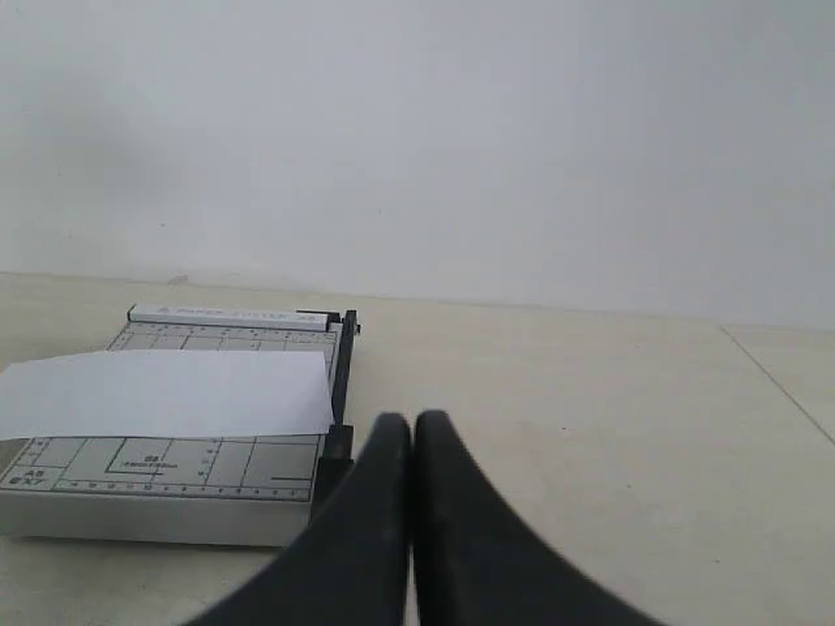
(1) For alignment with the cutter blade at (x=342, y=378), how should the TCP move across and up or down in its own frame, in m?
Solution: 0.05 metres to the left, then 0.16 metres down.
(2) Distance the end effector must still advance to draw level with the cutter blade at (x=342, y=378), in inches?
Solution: Approx. 13 inches.
